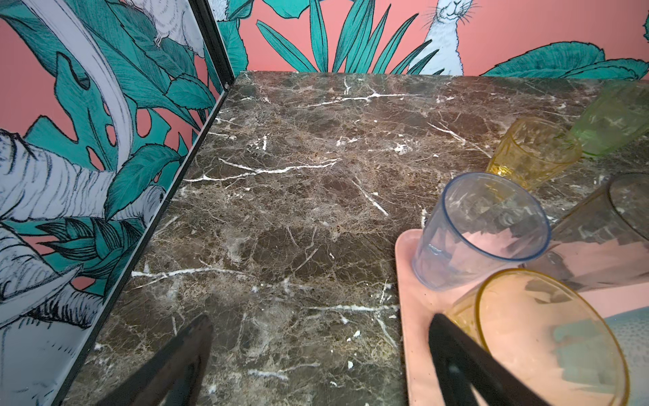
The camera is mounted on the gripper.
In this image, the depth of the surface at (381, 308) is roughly 291 millimeters.
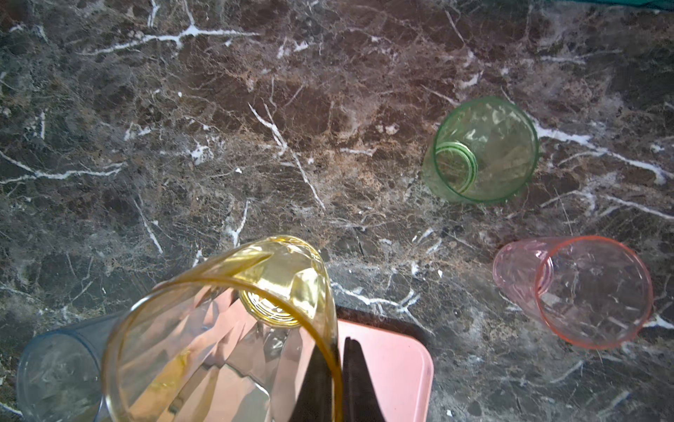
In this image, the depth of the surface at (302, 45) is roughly 314 millimeters.
